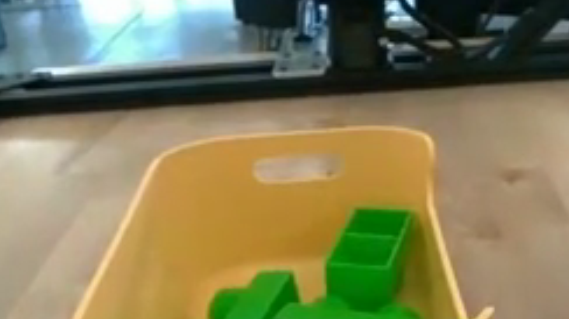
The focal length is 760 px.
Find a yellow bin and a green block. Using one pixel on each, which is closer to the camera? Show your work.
Yellow bin: at (248, 199), depth: about 41.5 cm
Green block: at (369, 257), depth: about 37.6 cm
Compare the depths: 37.6 < 41.5
Answer: green block
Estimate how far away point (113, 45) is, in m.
4.281
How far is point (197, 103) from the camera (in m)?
0.727
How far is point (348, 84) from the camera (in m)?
0.722
